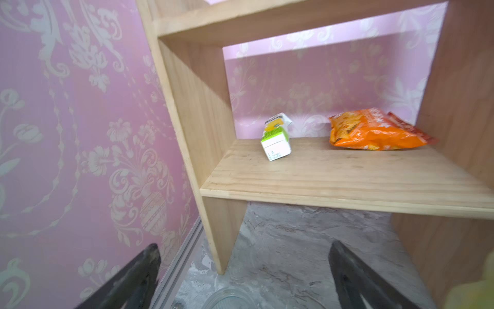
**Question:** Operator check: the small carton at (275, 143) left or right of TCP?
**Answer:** Right.

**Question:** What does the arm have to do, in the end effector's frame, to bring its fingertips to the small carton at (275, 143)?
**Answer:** 54 millimetres to the right; 39 millimetres down; 221 millimetres forward.

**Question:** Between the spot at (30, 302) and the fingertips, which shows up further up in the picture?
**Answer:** The fingertips.

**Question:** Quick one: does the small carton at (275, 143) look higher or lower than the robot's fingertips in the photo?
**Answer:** Higher.

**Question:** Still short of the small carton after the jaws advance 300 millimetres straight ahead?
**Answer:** No.

